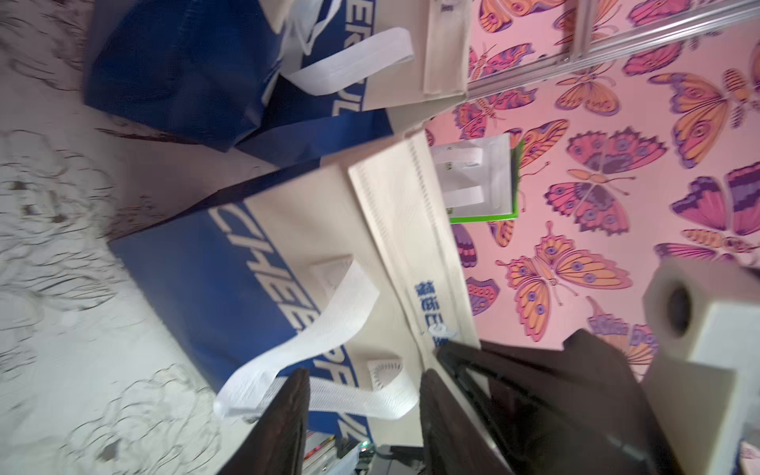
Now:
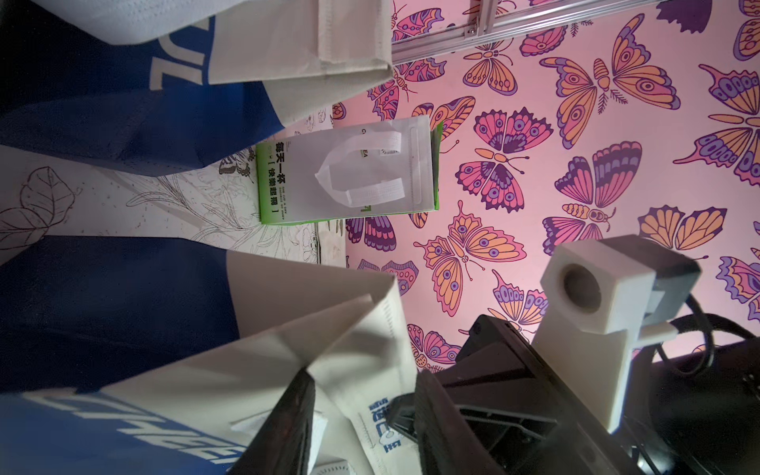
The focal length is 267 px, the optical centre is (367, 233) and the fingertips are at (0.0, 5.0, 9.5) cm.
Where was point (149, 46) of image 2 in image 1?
[332, 95]
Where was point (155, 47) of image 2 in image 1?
[335, 95]
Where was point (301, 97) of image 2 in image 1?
[408, 115]
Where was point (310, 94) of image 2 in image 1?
[414, 113]
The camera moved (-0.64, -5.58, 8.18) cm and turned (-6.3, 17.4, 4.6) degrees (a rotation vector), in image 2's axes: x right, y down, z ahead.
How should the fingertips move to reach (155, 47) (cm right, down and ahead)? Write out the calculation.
In image 1: (335, 95)
Lens distortion: small
Without the rotation = (335, 95) rotated by (6.3, -17.4, -4.6) degrees = (226, 46)
Disparity in x = 226 − 155 = 71 px
Pixels from centre = 226 − 367 = -141 px
Depth = (focal length × move right − pixels from centre × move ahead) ÷ disparity = (267 × (-0.64) − (-141) × 8.18) ÷ 71 = (-170.88 − (-1153.38)) ÷ 71 = 982.5 ÷ 71 = 13.8 cm
Right of the camera ≈ -11.0 cm
Down from the camera ≈ -9.0 cm
From the fingertips = (right, down, depth) − fingertips = (-11.0, -9.0, 13.8) − (0.0, 5.0, 9.5) = (-11.0, -14.0, 4.3) cm
Between the fingers? no
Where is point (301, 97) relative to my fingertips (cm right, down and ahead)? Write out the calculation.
In image 1: (408, 115)
Lens distortion: small, but non-square pixels can throw off triangulation
Depth ≈ 14.9 cm
Right of the camera ≈ -3.7 cm
Down from the camera ≈ -7.1 cm
From the fingertips = (right, down, depth) − fingertips = (-3.7, -7.1, 14.9) − (0.0, 5.0, 9.5) = (-3.7, -12.1, 5.4) cm
Between the fingers? no
